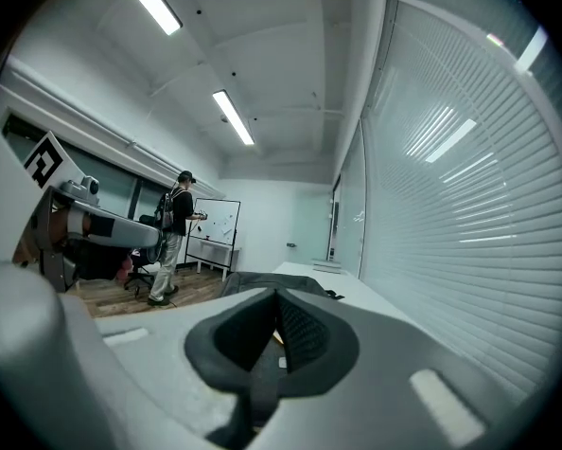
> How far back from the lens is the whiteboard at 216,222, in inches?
about 113.9 in
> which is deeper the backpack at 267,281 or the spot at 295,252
the spot at 295,252
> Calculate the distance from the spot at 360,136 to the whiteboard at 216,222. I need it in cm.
about 289.7 cm
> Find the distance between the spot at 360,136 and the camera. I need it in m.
about 1.238 m
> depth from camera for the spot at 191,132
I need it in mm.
about 2530 mm
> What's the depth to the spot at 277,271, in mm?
about 947 mm
